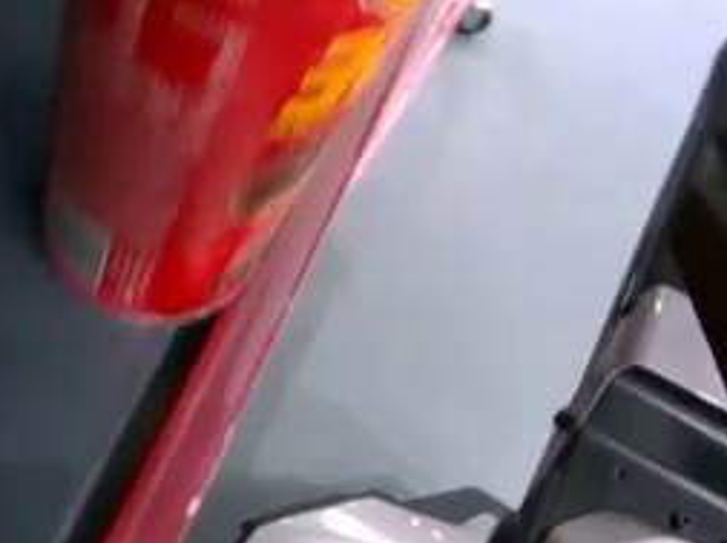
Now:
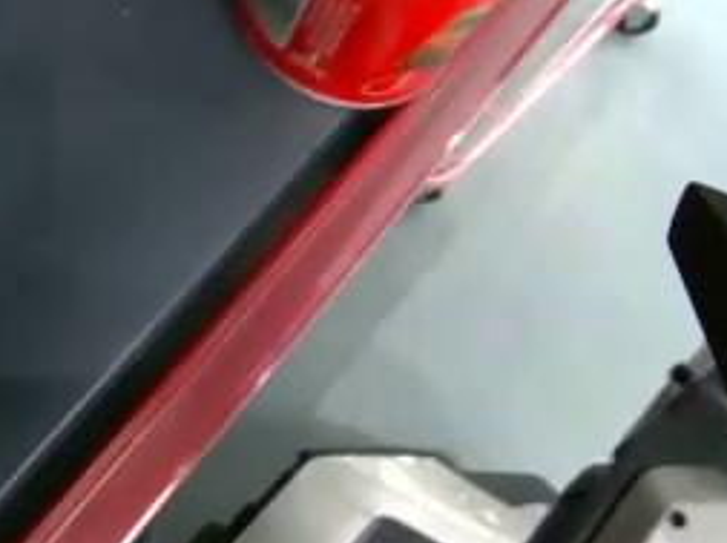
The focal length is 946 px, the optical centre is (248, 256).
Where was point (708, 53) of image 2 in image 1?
[540, 40]
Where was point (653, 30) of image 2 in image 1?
[489, 27]
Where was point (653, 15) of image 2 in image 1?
[486, 14]
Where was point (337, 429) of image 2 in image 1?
[275, 483]
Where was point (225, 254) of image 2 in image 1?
[87, 506]
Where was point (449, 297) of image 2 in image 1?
[355, 326]
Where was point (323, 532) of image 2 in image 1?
out of view
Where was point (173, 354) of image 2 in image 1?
out of view
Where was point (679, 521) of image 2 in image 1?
out of view
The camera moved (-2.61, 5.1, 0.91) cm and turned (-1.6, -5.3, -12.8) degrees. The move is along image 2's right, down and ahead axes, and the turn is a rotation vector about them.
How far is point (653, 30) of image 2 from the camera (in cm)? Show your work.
In image 1: (489, 27)
Lens distortion: small
With the camera's turn undone = (489, 27) rotated by (1.6, 5.3, 12.8) degrees = (636, 63)
Disparity in y = 63 - 30 = 33 px
Pixels from centre = 63 - 256 = -193 px
Depth = (focal length · move down - pixels from centre · move ahead) / disparity = (946 · 5.1 - (-193) · 0.91) / 33 = (4824.6 - (-175.63)) / 33 = 5000.23 / 33 = 151.5 cm
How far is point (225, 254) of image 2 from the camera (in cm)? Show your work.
In image 1: (87, 506)
Lens distortion: small
With the camera's turn undone = (87, 506) rotated by (1.6, 5.3, 12.8) degrees = (129, 444)
Disparity in y = 444 - 254 = 190 px
Pixels from centre = 444 - 256 = 188 px
Depth = (focal length · move down - pixels from centre · move ahead) / disparity = (946 · 5.1 - 188 · 0.91) / 190 = (4824.6 - 171.08) / 190 = 4653.52 / 190 = 24.5 cm
